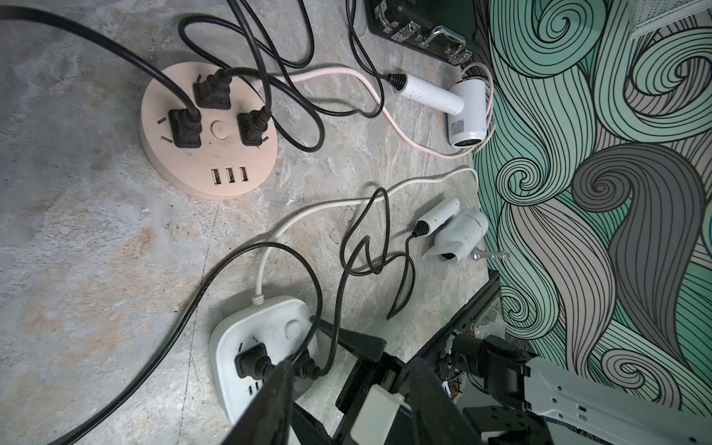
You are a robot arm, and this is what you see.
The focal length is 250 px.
Operator: Compute the lateral displacement of the black plug located at 211,91 from the center of the fingertips. Report lengths in mm. No need to be exact.
Robot: 111mm to the left
Operator: My camera shows the black plug located at 211,91; should I move up or down in this frame to point straight at it?
Robot: Up
Operator: depth from camera for the black plug located at 211,91
Report lengths in mm. No need to be exact.
Robot: About 198mm
